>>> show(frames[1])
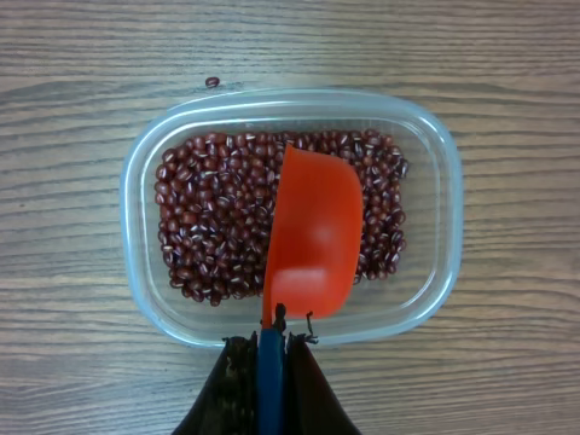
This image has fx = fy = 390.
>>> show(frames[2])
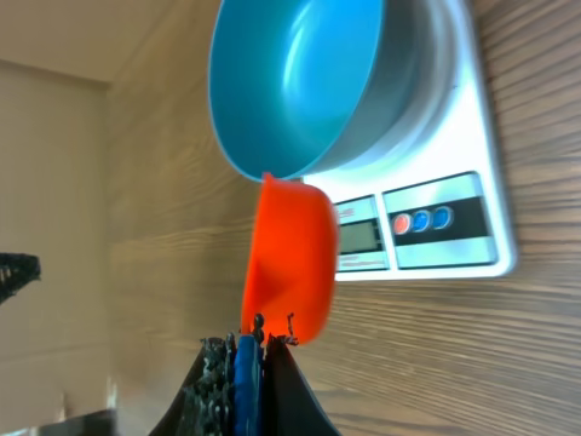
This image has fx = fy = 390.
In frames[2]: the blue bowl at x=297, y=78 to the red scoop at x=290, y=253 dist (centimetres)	23.6
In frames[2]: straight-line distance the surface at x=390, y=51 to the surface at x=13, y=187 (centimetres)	85.6
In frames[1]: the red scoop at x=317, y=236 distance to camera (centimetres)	12.2
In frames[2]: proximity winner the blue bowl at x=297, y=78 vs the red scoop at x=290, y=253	red scoop
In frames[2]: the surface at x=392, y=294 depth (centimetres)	30.4
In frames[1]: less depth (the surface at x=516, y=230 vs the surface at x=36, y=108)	surface at x=36, y=108
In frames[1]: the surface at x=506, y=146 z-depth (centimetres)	26.7
